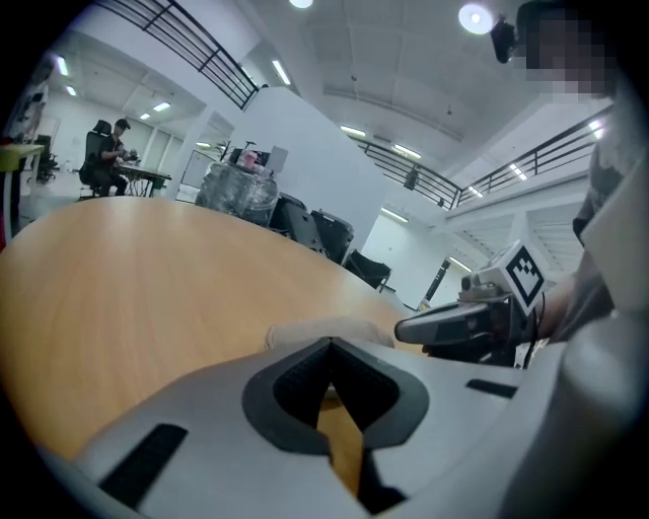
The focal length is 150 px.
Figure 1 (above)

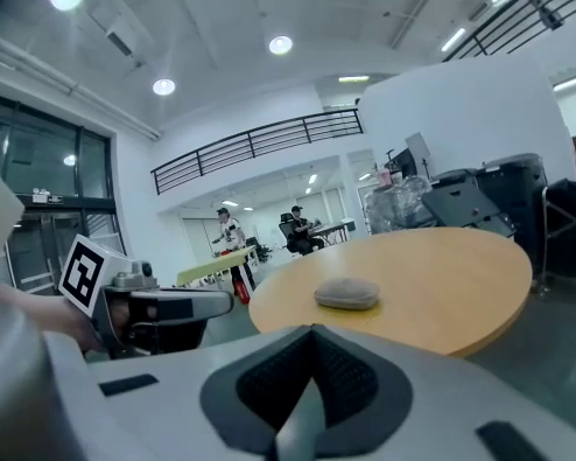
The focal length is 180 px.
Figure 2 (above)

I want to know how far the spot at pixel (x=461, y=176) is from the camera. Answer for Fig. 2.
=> It's 4.1 ft away.
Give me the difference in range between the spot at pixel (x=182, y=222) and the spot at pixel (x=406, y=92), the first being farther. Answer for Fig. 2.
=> It's 11.9 ft deeper.
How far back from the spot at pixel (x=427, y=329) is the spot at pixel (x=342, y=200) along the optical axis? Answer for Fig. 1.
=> The spot at pixel (x=342, y=200) is 7.4 ft farther back.
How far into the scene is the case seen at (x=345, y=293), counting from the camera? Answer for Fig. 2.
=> Depth: 1.2 ft.
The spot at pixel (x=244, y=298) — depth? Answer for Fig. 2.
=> Approximately 8.2 ft.
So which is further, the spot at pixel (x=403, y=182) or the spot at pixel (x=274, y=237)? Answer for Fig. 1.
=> I'd go with the spot at pixel (x=403, y=182).
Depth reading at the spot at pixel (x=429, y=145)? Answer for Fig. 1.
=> Depth: 14.0 ft.
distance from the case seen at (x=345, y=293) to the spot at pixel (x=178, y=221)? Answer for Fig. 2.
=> Straight line: 21.2 ft.
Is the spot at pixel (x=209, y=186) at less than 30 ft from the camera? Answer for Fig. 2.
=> Yes
